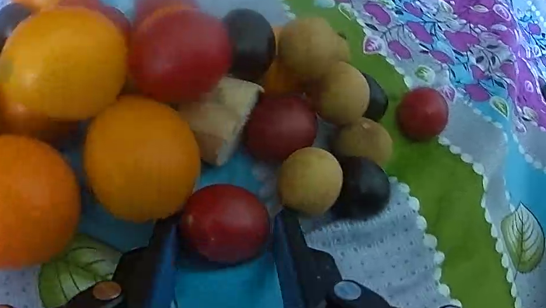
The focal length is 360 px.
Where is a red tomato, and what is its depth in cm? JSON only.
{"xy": [224, 224], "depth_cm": 10.5}
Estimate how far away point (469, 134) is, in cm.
16.7
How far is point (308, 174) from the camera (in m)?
0.12
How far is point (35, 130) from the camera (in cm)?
9.7
